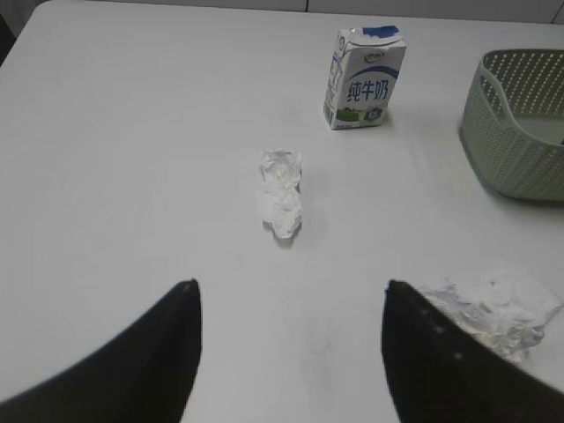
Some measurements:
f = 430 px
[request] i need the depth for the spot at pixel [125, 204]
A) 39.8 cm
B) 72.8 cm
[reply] A) 39.8 cm
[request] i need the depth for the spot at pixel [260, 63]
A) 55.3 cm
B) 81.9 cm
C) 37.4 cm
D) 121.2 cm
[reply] A) 55.3 cm
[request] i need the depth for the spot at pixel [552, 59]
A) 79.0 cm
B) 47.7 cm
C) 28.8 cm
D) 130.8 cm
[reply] B) 47.7 cm
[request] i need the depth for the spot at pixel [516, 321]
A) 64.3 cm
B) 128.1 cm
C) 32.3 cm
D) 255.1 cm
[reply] C) 32.3 cm
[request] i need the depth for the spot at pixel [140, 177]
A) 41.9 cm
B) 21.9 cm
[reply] A) 41.9 cm
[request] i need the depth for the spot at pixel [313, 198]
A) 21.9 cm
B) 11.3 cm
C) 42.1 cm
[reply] C) 42.1 cm
